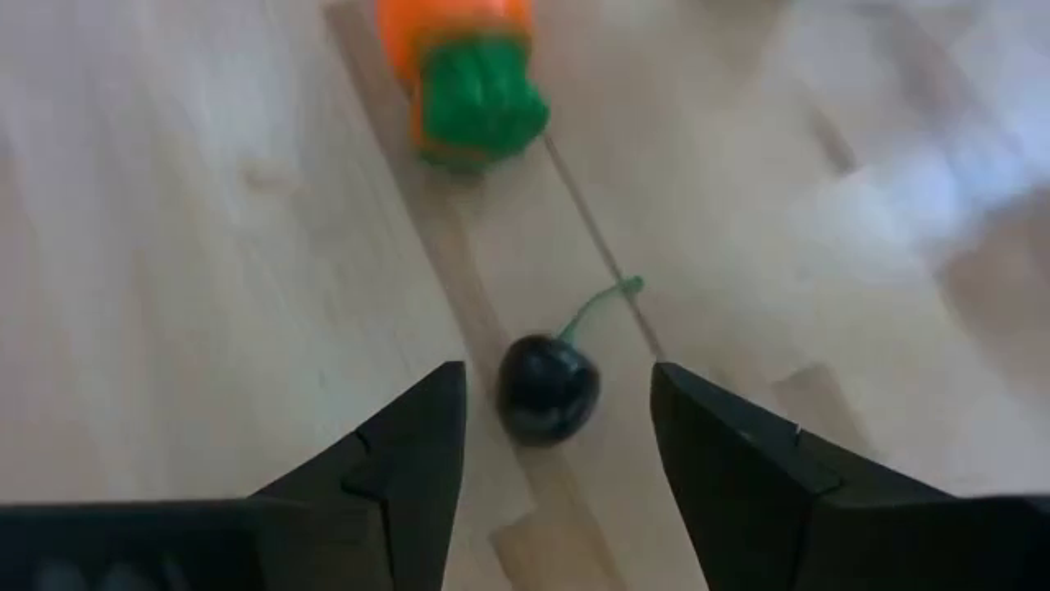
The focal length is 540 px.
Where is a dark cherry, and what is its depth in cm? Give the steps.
Pixel: (547, 389)
Endpoints: (518, 339), (595, 366)
Apparent size = √((595 − 518)² + (366 − 339)²) = 82 px
True size ≈ 1.9 cm
Distance from the camera = focal length × true size / apparent size = 540 × 1.9 / 82 = 12.5 cm
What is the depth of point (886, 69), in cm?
17.3
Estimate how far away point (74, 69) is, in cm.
14.7
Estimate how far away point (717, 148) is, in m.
0.159
